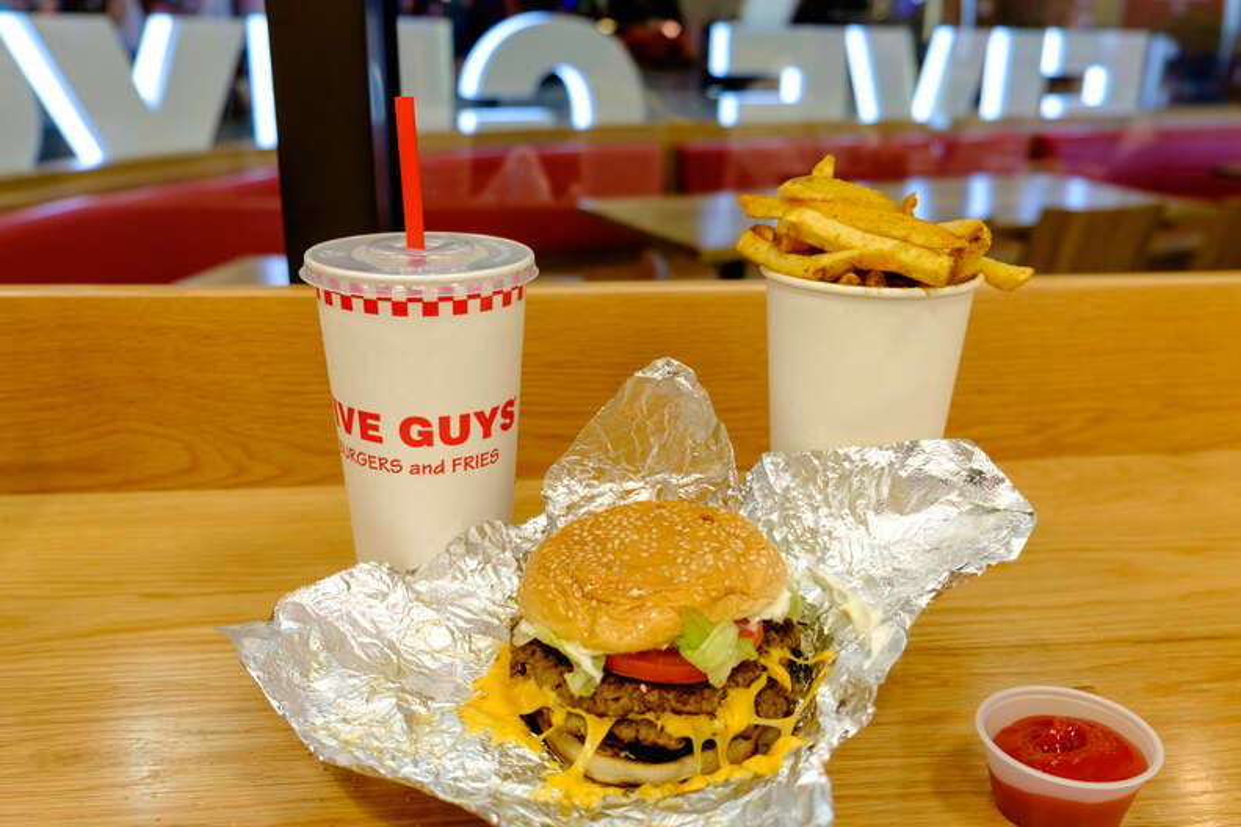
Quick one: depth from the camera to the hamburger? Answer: 591 millimetres
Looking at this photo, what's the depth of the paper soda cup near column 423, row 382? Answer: 631 millimetres
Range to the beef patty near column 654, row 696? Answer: 586 millimetres
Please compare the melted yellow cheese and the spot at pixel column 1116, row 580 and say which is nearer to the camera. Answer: the melted yellow cheese
